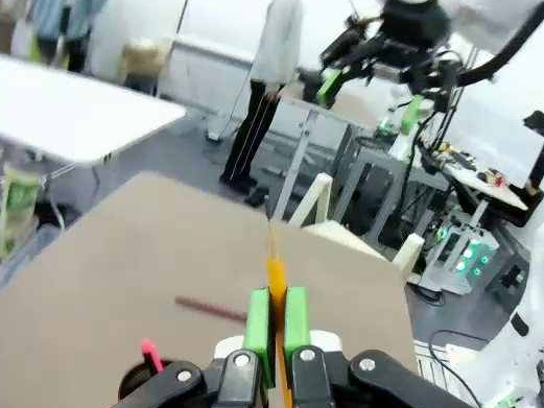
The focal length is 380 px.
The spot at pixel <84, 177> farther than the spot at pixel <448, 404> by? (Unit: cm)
Roughly 243.2 centimetres.
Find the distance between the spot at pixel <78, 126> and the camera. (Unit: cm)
Its depth is about 90.4 centimetres.
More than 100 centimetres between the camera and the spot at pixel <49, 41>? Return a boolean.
true
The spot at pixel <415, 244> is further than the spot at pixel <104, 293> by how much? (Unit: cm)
That's about 54.6 centimetres.
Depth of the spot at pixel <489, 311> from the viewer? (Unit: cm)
252.7 centimetres.
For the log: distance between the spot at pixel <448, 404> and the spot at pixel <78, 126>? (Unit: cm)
Close to 102.9 centimetres.
